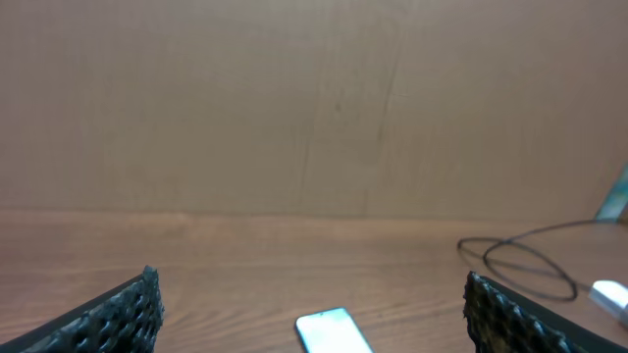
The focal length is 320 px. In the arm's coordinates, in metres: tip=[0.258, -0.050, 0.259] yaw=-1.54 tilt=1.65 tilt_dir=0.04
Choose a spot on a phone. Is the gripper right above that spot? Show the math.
Phone: at (330, 333)
Where the gripper would land: below the picture
Offset right in the picture ≈ 0.065 m
Offset up in the picture ≈ 0.222 m
Picture right, in the arm's axes = (cos(yaw), sin(yaw)) = (cos(-1.54), sin(-1.54)) = (0.031, -1.000)
Picture up, in the arm's axes = (-sin(yaw), cos(yaw)) = (1.000, 0.031)
Move = offset right × picture right + offset up × picture up = 0.065 × (0.031, -1.000) + 0.222 × (1.000, 0.031) = (0.224, -0.058) m
Target = tip + move = (0.258, -0.050) + (0.224, -0.058) = (0.482, -0.108) m
Length of the move = √(0.224² + (-0.058)²) = 0.231 m
Lined up (within 0.02 m)? 0.231 ≥ 0.02, so no
